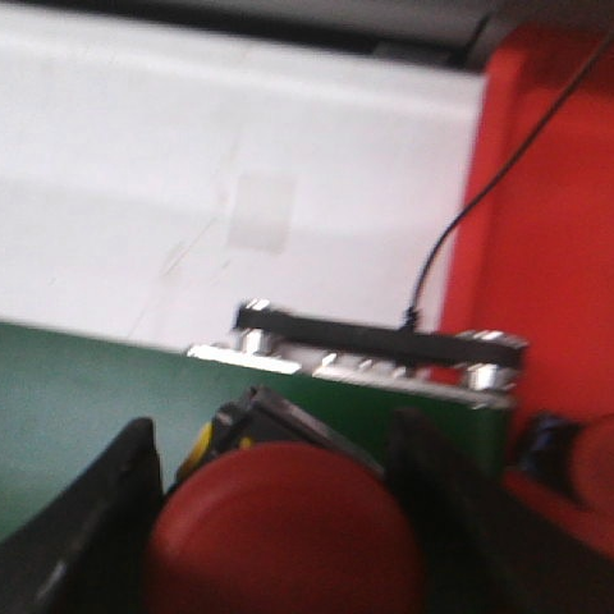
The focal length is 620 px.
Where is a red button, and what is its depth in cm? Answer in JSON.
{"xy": [284, 544], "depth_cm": 8.5}
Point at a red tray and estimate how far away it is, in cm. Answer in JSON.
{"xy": [578, 256], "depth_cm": 30.9}
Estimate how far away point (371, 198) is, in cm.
32.2
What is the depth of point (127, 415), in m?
0.241
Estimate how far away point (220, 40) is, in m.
0.345
